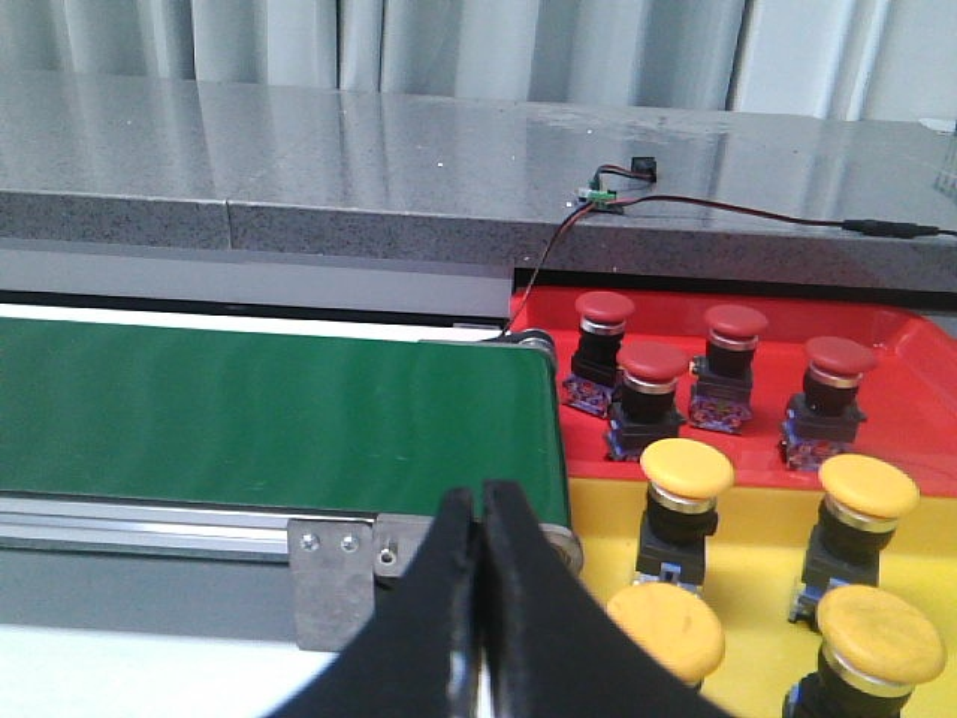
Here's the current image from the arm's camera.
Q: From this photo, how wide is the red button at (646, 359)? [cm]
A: Around 3.6 centimetres, I'd say.
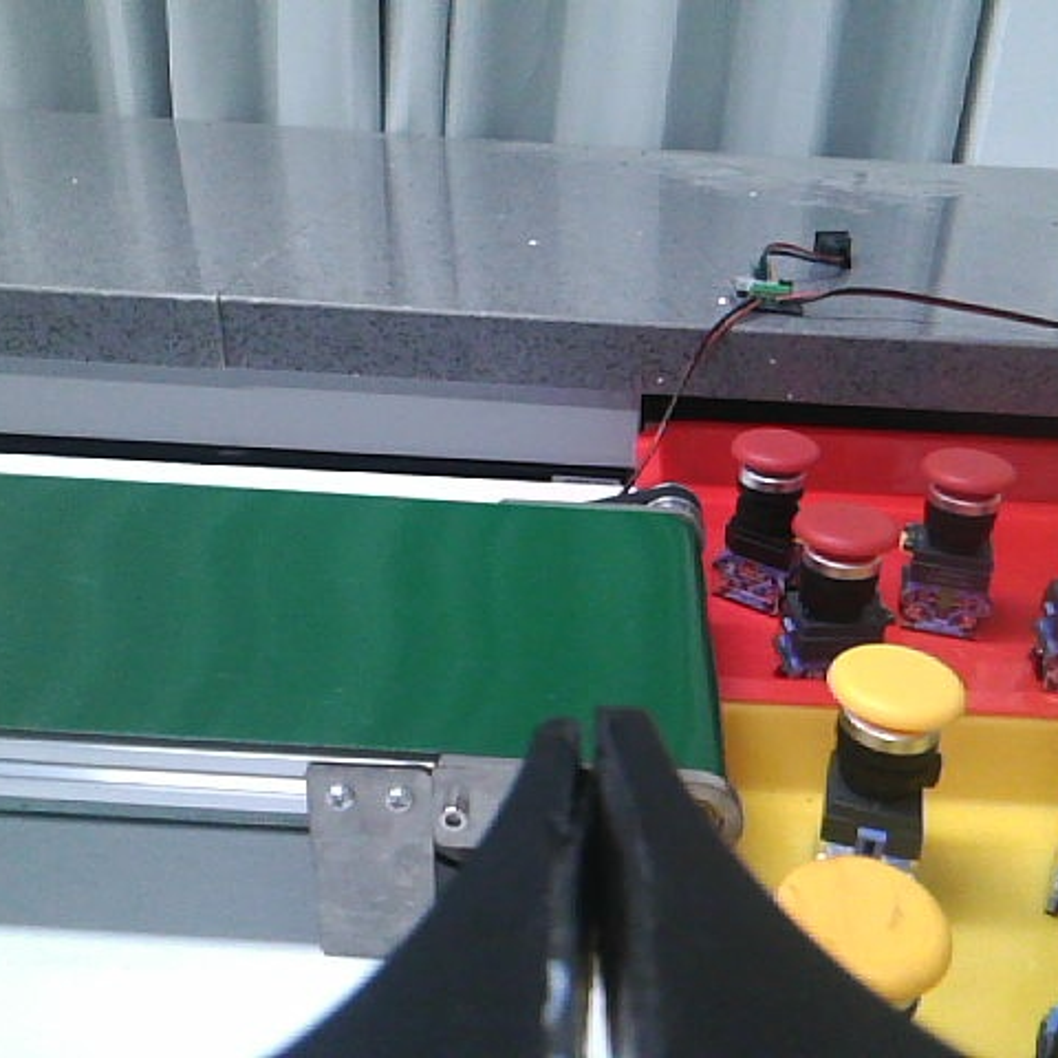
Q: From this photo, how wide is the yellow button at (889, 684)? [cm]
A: Around 3.7 centimetres, I'd say.
